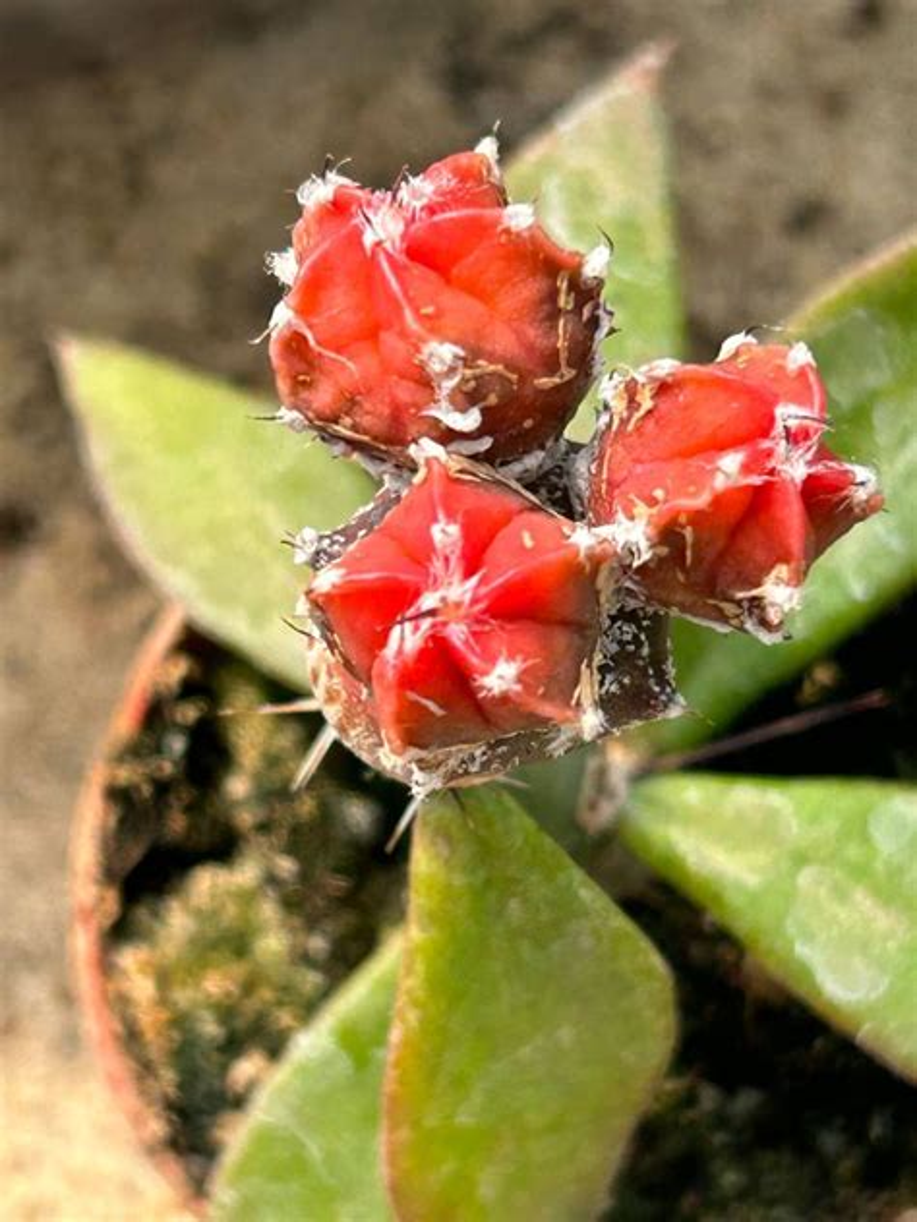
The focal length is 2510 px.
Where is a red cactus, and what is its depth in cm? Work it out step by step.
Location: (434, 316)
Edges: (275, 269), (592, 350)
Size in pixels = sqrt((592 - 275)**2 + (350 - 269)**2) = 327 px
Actual size ~ 2.0 cm
Depth = focal length * actual size / size in pixels = 2510 * 2.0 / 327 = 15.4 cm
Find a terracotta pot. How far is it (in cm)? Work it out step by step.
Location: (105, 901)
Edges: (163, 611), (192, 1209)
Size in pixels = sqrt((192 - 163)**2 + (1209 - 611)**2) = 599 px
Actual size ~ 5.7 cm
Depth = focal length * actual size / size in pixels = 2510 * 5.7 / 599 = 23.9 cm
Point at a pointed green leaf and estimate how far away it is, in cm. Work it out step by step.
Location: (513, 1023)
Edges: (505, 795), (517, 1221)
Size in pixels = sqrt((517 - 505)**2 + (1221 - 795)**2) = 426 px
Actual size ~ 3.0 cm
Depth = focal length * actual size / size in pixels = 2510 * 3.0 / 426 = 17.7 cm
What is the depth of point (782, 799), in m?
0.188
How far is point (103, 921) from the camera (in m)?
0.240
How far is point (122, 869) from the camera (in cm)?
24.2
